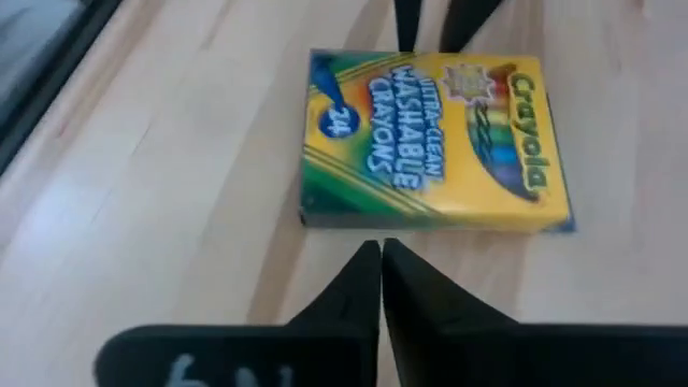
the yellow-green crayon box physical width - 3.7 inches
the yellow-green crayon box depth - 4.9 inches
